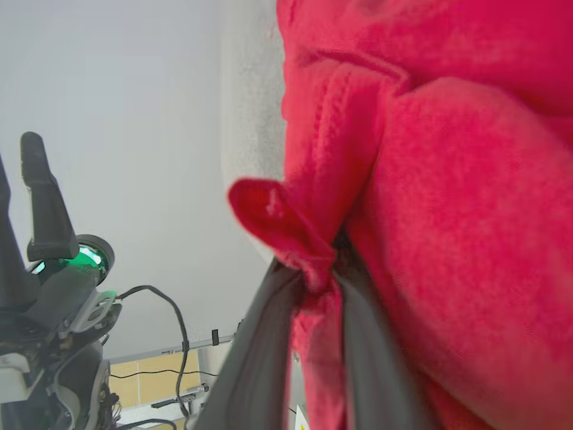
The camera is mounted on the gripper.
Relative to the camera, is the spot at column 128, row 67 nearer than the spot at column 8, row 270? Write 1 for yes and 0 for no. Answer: 0
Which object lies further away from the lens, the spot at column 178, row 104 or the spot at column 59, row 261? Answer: The spot at column 178, row 104 lies farther out.
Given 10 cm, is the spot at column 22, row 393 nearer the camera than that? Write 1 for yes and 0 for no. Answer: 0
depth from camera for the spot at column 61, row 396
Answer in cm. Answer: 18.1 cm, roughly.
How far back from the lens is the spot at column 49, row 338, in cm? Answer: The spot at column 49, row 338 sits about 16.7 cm away.
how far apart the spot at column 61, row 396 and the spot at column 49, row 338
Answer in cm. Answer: Roughly 4.4 cm.
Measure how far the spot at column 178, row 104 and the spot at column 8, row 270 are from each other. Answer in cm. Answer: About 50.8 cm, straight-line.
